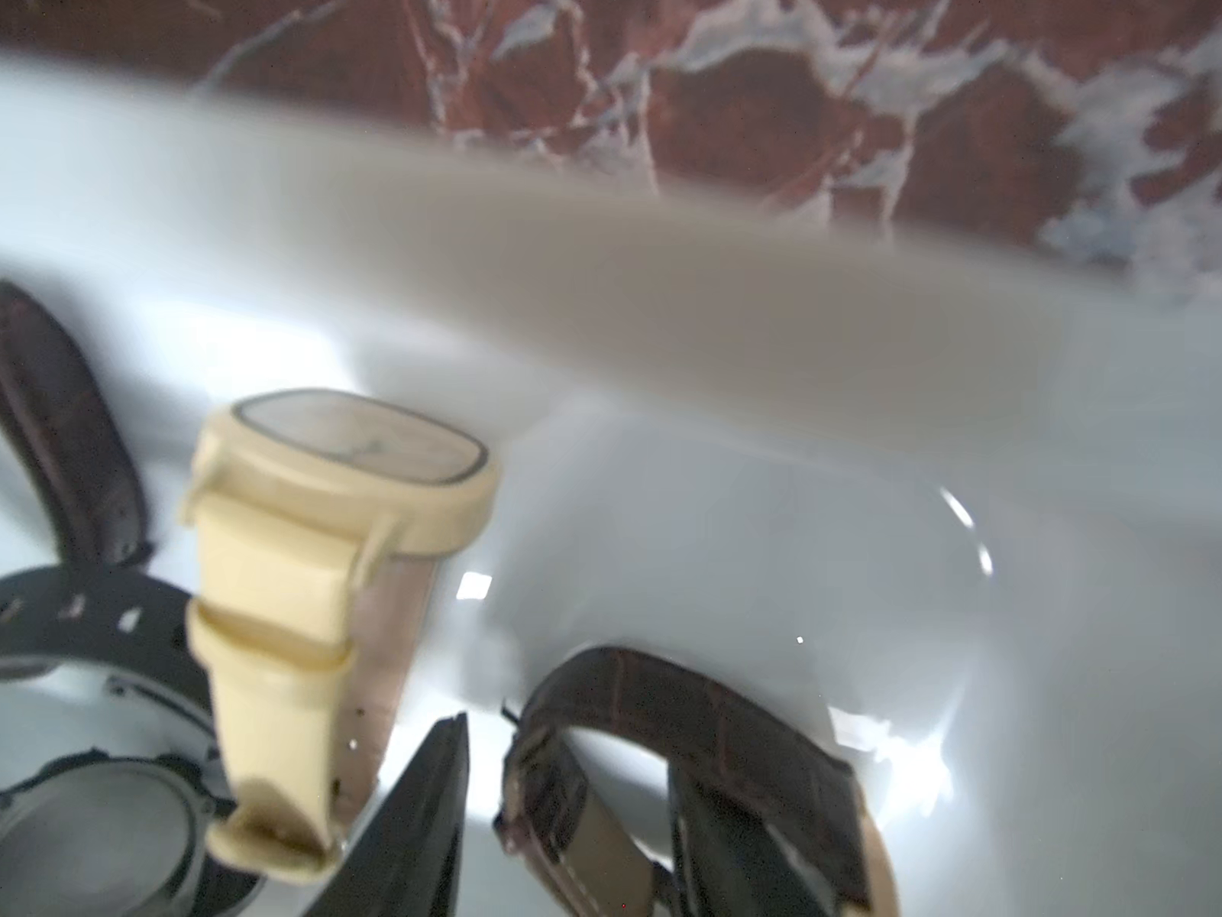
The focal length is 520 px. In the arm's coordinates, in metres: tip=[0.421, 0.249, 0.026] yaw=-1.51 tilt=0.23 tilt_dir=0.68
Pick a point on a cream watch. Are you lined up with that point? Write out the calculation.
Cream watch: at (347, 507)
Where the gripper would land: (563, 745)
Error right in the picture ≈ -0.018 m
Error up in the picture ≈ 0.055 m
Picture right, in the arm's axes = (cos(yaw), sin(yaw)) = (cos(-1.51), sin(-1.51)) = (0.061, -0.998)
Picture up, in the arm's axes = (-sin(yaw), cos(yaw)) = (0.998, 0.061)
Move = error right * picture right + error up * picture up = -0.018 * (0.061, -0.998) + 0.055 * (0.998, 0.061) = (0.054, 0.021) m
Target = tip + move = (0.421, 0.249) + (0.054, 0.021) = (0.475, 0.270) m
Length of the move = sqrt(0.054^2 + 0.021^2) = 0.058 m
Lined up (within 0.02 m)? 0.058 >= 0.02, so no
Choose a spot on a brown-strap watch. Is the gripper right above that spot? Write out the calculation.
Brown-strap watch: at (713, 738)
Where the gripper would land: (563, 745)
Error right in the picture ≈ 0.025 m
Error up in the picture ≈ 0.015 m
Picture right, in the arm's axes = (cos(yaw), sin(yaw)) = (cos(-1.51), sin(-1.51)) = (0.061, -0.998)
Picture up, in the arm's axes = (-sin(yaw), cos(yaw)) = (0.998, 0.061)
Move = error right * picture right + error up * picture up = 0.025 * (0.061, -0.998) + 0.015 * (0.998, 0.061) = (0.016, -0.024) m
Target = tip + move = (0.421, 0.249) + (0.016, -0.024) = (0.437, 0.225) m
Length of the move = sqrt(0.016^2 + (-0.024)^2) = 0.029 m
Lined up (within 0.02 m)? 0.029 >= 0.02, so no
